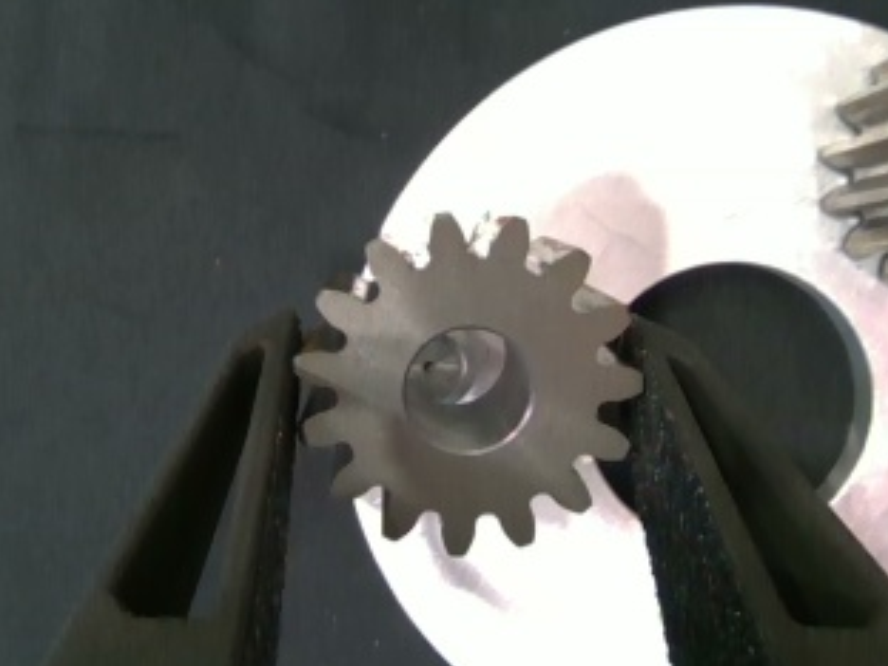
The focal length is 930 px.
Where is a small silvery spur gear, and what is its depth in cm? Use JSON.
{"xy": [473, 374], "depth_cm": 11.9}
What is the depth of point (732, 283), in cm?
16.6
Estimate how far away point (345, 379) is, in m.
0.110
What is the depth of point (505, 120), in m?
0.158
